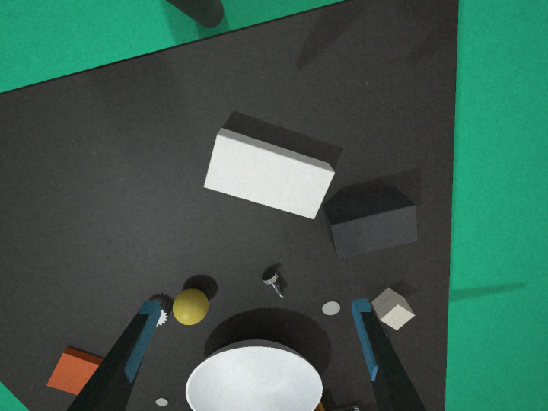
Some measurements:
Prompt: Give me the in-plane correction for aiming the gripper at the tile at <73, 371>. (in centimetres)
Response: 26.3 to the left, 28.6 down

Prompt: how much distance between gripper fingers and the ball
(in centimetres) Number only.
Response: 22.3

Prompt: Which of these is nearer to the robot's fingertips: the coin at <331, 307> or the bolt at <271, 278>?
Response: bolt

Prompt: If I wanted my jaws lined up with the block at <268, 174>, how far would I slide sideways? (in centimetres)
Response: 0.2 to the right

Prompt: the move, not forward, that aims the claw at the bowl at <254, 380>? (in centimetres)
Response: 2.1 to the left, 32.6 down

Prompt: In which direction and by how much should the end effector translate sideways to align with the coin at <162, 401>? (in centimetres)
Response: 16.0 to the left

